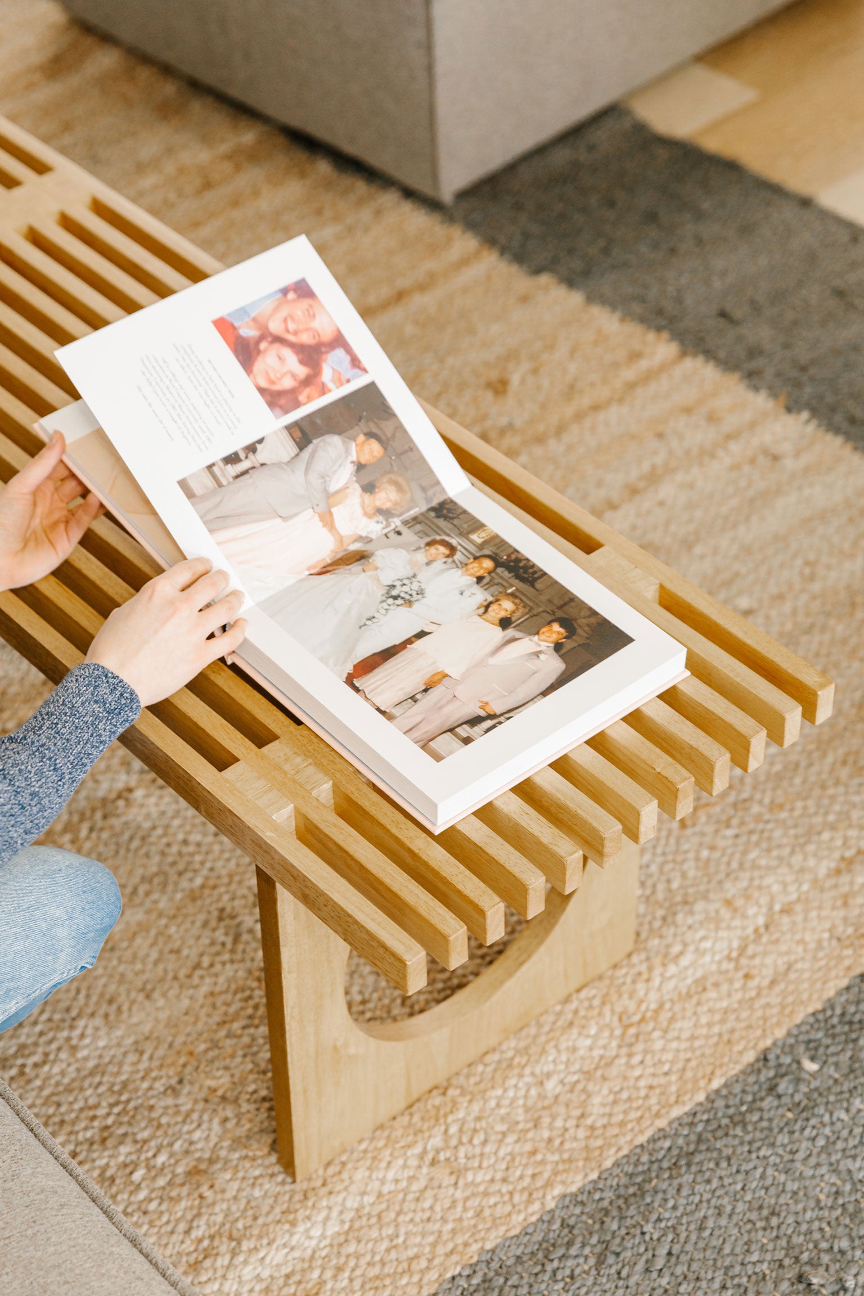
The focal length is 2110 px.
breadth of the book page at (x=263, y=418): 0.9 ft.
